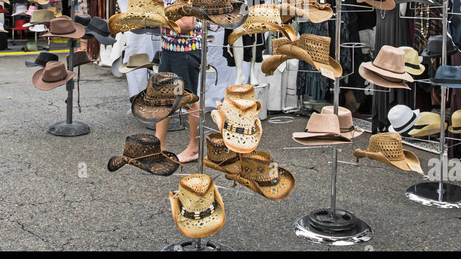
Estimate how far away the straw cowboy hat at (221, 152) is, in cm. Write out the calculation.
Edges: (220, 133), (220, 170)
Actual size ~ 23.2 cm
Size in pixels = 170 - 133 = 37 px
Focal length ~ 630 px
Depth = focal length * actual size / size in pixels = 630 * 23.2 / 37 = 395.0 cm
